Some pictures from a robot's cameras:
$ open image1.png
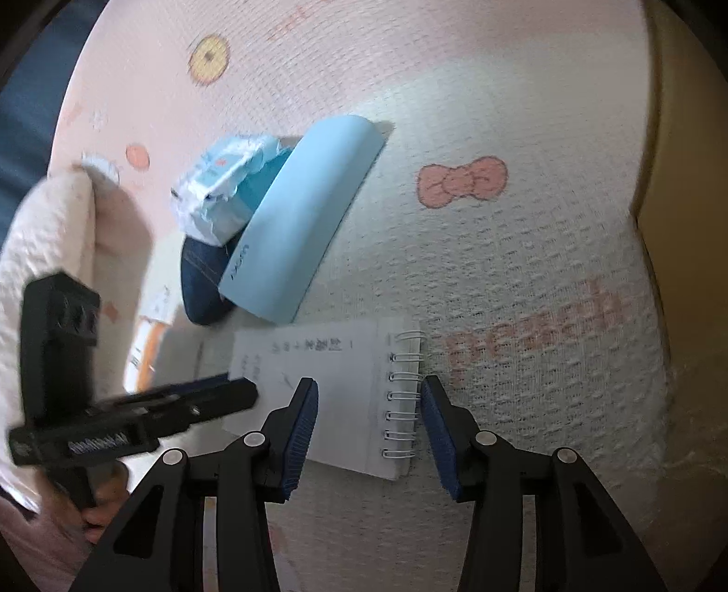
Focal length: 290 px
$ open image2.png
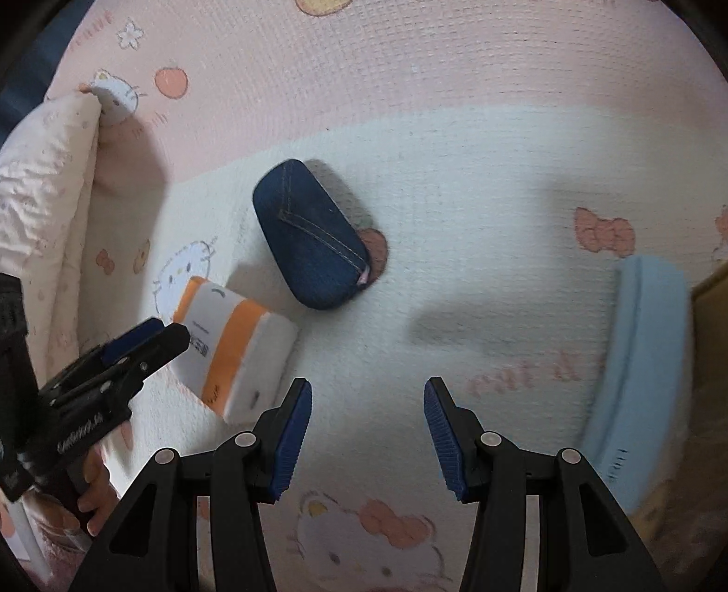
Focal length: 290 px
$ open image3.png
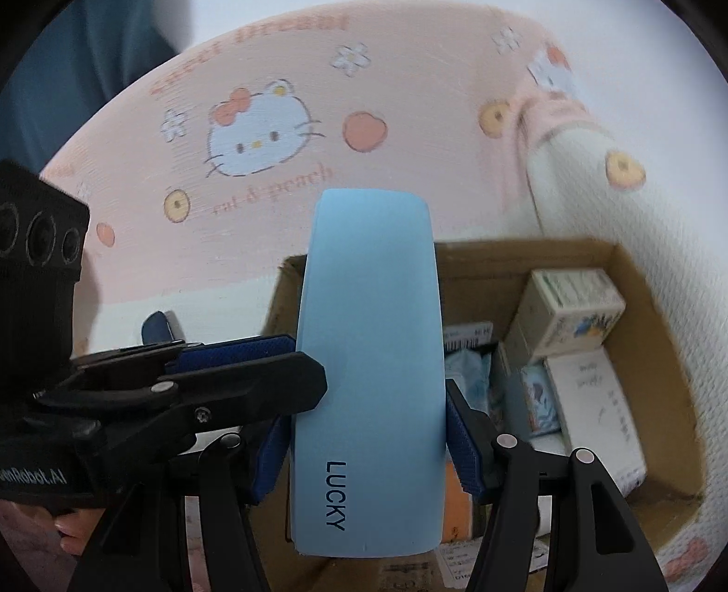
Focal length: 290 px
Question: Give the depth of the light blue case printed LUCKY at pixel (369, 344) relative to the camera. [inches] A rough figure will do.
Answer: 4 inches.

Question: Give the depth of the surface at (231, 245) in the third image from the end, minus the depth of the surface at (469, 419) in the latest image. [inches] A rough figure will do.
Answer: 6 inches.

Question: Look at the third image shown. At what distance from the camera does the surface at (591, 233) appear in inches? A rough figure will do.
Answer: 10 inches.

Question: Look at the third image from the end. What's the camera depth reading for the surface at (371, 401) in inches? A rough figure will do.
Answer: 5 inches.

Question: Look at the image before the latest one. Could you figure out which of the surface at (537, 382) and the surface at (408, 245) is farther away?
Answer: The surface at (408, 245).

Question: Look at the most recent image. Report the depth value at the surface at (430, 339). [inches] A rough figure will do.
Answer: 4 inches.

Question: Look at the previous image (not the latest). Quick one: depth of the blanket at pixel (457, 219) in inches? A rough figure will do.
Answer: 7 inches.

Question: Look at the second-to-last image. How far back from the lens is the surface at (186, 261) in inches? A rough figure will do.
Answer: 12 inches.

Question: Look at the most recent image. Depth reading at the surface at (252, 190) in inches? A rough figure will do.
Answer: 17 inches.

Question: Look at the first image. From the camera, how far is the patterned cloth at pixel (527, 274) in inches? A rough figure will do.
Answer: 4 inches.

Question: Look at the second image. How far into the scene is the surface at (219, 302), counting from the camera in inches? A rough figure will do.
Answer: 7 inches.

